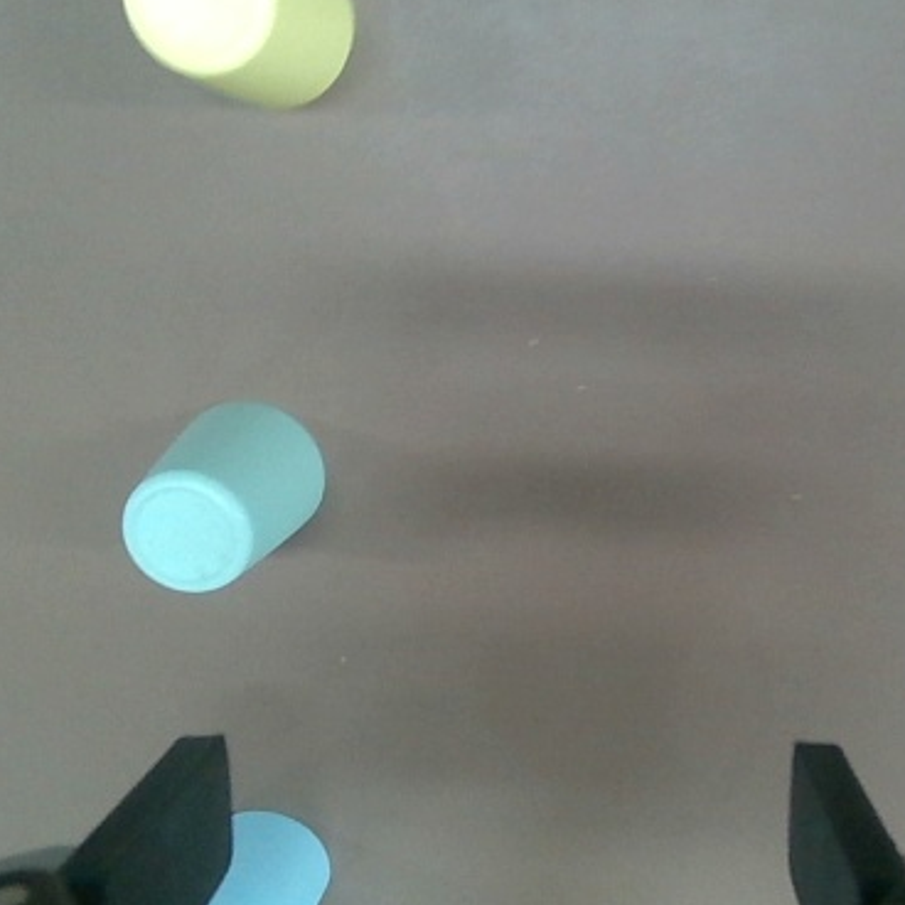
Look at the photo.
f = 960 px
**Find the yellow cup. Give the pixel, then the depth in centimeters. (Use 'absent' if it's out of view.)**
column 234, row 6, 34 cm

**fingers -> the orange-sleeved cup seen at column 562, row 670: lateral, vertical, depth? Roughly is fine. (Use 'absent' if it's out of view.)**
absent

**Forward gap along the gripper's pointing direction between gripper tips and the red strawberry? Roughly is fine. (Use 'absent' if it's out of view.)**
absent

